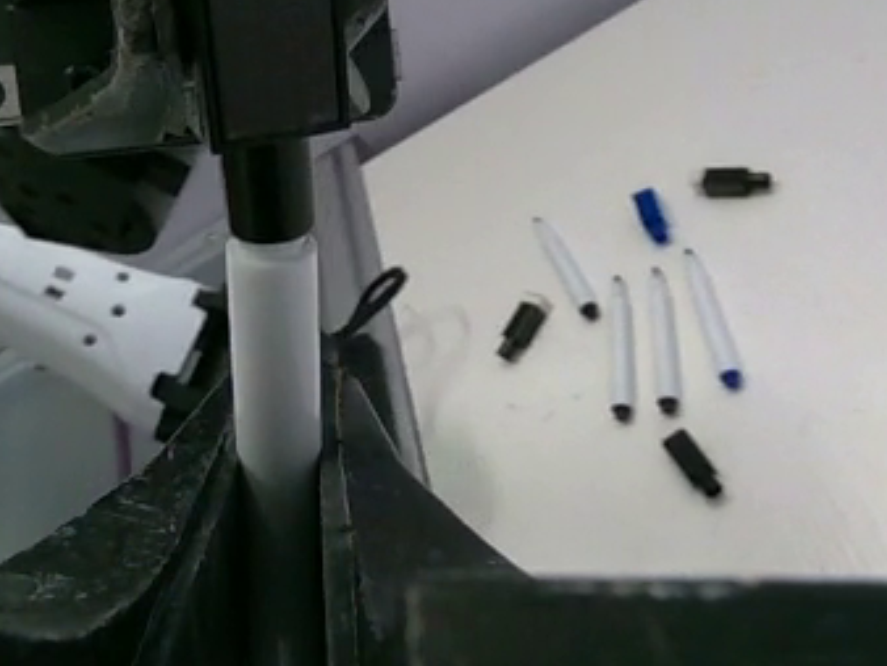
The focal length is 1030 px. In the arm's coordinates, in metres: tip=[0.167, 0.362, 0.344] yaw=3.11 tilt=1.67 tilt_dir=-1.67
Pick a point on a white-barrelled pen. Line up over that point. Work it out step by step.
White-barrelled pen: at (665, 344)
Going straight down, the gripper lands: below the picture
Error right in the picture ≈ -0.004 m
Error up in the picture ≈ 0.252 m
Picture right, in the arm's axes = (cos(yaw), sin(yaw)) = (cos(3.11), sin(3.11)) = (-1.000, 0.032)
Picture up, in the arm's axes = (-sin(yaw), cos(yaw)) = (-0.032, -1.000)
Move = error right × picture right + error up × picture up = -0.004 × (-1.000, 0.032) + 0.252 × (-0.032, -1.000) = (-0.004, -0.252) m
Target = tip + move = (0.167, 0.362) + (-0.004, -0.252) = (0.163, 0.110) m
Distance to move = √((-0.004)² + (-0.252)²) = 0.252 m
Lined up to begin with (within 0.02 m)? 0.252 ≥ 0.02, so no
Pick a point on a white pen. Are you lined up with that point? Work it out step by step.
White pen: at (578, 287)
Going straight down, the gripper lands: below the picture
Error right in the picture ≈ -0.039 m
Error up in the picture ≈ 0.307 m
Picture right, in the arm's axes = (cos(yaw), sin(yaw)) = (cos(3.11), sin(3.11)) = (-1.000, 0.032)
Picture up, in the arm's axes = (-sin(yaw), cos(yaw)) = (-0.032, -1.000)
Move = error right × picture right + error up × picture up = -0.039 × (-1.000, 0.032) + 0.307 × (-0.032, -1.000) = (0.029, -0.308) m
Target = tip + move = (0.167, 0.362) + (0.029, -0.308) = (0.196, 0.054) m
Distance to move = √(0.029² + (-0.308)²) = 0.309 m
Lined up (within 0.02 m)? 0.309 ≥ 0.02, so no
